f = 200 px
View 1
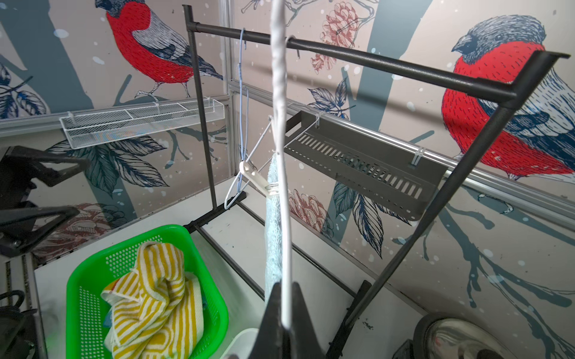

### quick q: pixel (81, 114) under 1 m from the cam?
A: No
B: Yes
B

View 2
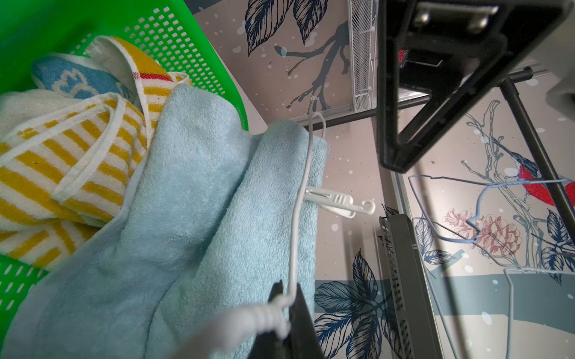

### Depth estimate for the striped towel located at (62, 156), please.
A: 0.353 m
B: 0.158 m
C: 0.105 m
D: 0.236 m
B

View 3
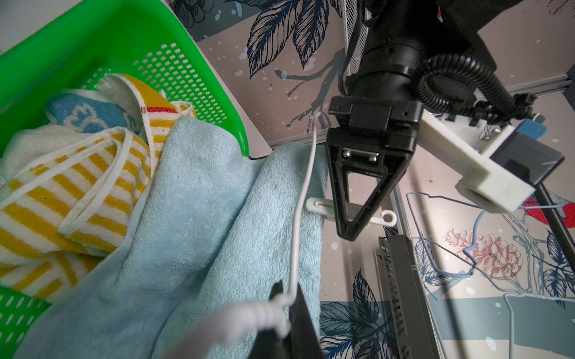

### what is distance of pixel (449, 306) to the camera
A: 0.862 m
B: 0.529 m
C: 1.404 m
B

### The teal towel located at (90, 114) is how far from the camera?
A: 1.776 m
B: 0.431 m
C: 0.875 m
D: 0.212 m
D

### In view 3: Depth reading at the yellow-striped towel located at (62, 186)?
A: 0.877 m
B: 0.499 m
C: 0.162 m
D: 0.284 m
C

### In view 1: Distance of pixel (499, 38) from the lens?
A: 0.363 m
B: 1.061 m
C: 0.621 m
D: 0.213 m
A

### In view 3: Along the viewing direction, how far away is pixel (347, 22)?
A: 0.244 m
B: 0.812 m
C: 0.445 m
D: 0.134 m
C

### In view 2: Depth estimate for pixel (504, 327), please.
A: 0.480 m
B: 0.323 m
A

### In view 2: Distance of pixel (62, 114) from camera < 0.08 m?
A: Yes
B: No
B

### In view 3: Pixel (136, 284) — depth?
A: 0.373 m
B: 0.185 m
B

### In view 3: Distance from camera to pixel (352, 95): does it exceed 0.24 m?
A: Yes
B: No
B

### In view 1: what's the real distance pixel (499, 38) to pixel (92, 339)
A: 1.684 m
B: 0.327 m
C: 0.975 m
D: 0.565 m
C

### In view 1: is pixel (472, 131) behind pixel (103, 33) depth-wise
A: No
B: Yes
A

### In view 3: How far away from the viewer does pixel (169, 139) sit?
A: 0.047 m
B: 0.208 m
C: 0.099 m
B

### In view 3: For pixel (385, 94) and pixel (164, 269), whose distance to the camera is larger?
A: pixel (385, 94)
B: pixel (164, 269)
B

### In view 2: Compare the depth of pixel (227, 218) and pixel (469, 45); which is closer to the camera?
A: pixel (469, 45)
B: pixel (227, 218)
A

